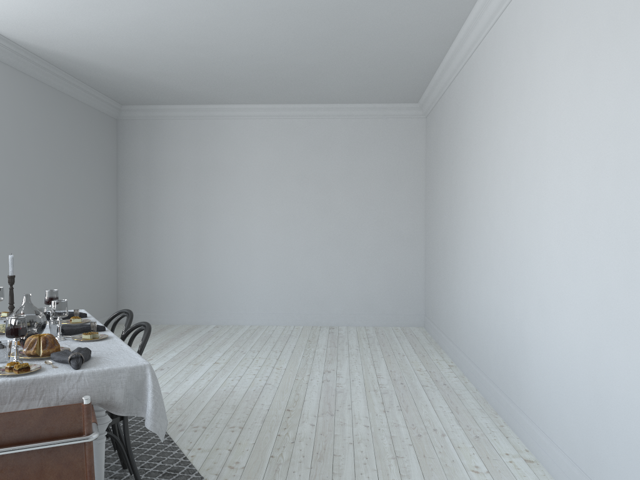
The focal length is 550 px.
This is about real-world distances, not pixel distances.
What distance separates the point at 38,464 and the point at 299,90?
20.5 feet

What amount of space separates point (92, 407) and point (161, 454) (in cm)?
140

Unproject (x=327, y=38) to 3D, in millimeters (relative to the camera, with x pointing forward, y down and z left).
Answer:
(5492, -1997, -71)

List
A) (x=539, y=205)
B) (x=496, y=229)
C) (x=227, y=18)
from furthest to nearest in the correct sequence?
1. (x=227, y=18)
2. (x=496, y=229)
3. (x=539, y=205)

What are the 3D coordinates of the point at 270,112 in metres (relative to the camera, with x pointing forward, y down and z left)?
(8.38, -1.92, 0.74)

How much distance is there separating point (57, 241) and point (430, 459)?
17.4ft

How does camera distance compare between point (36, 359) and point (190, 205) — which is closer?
point (36, 359)

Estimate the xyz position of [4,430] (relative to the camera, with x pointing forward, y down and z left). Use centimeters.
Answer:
(189, 65, 108)

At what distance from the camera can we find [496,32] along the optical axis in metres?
4.54

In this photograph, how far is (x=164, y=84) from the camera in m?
7.20

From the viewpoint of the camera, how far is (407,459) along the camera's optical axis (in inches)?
137

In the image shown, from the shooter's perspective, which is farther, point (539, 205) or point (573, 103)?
point (539, 205)

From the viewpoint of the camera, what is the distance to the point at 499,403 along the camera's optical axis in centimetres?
437

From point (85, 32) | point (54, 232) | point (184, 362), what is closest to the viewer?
point (85, 32)

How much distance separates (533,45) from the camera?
3666mm

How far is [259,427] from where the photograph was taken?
4033 millimetres

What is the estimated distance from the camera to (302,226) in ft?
27.7

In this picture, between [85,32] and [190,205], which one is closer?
[85,32]

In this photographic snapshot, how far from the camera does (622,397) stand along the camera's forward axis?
249cm

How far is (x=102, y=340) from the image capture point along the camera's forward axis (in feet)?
9.75

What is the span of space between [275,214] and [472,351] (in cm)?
406

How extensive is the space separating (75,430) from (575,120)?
281 centimetres

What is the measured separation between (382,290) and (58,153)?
482 centimetres
